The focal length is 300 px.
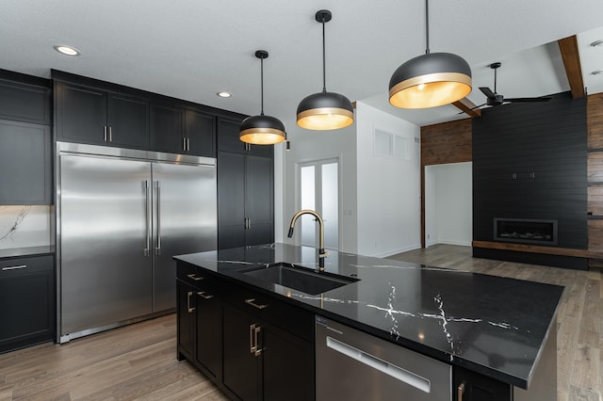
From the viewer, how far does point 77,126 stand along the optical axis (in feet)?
10.3

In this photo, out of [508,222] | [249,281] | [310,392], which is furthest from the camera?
[508,222]

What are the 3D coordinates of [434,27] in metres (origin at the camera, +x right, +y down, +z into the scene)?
(1.05, -1.36, 2.36)

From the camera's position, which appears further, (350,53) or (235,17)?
(350,53)

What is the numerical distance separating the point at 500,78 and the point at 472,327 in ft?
16.3

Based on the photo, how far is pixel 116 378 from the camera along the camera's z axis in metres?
2.34

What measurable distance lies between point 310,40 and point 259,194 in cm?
269

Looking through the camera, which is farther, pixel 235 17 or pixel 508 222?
pixel 508 222

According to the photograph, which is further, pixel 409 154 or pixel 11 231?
pixel 409 154

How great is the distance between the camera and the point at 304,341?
1.40 metres

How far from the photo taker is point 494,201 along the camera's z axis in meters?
6.41

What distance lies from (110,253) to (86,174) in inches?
34.9

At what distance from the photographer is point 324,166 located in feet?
19.9

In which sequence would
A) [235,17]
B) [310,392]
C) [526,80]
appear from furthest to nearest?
[526,80] > [235,17] > [310,392]

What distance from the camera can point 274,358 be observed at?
1575 mm

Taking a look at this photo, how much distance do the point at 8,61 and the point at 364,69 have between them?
3.39m

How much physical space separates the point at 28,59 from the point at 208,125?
6.28 feet

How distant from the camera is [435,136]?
24.6 ft

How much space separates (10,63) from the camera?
2.83 m

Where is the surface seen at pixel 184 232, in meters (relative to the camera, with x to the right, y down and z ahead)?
(-1.51, 0.42, 3.88)

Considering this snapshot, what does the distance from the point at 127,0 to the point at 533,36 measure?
10.2 feet

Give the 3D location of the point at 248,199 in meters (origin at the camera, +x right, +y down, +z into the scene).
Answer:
(-0.83, -0.02, 4.66)

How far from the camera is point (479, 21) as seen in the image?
227 cm
